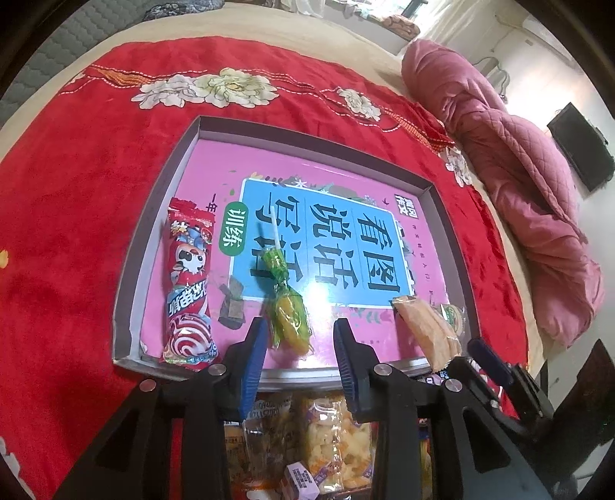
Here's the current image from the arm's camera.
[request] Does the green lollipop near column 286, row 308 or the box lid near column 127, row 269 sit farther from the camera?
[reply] The green lollipop.
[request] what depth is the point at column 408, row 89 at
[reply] Approx. 59.0 cm.
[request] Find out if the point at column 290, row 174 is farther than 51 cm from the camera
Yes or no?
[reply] No.
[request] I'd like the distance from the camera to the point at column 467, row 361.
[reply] Approx. 12.8 cm.
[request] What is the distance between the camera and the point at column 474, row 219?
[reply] Approx. 36.2 cm.
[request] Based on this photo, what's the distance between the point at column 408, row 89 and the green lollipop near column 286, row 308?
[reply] Approx. 84.9 cm.
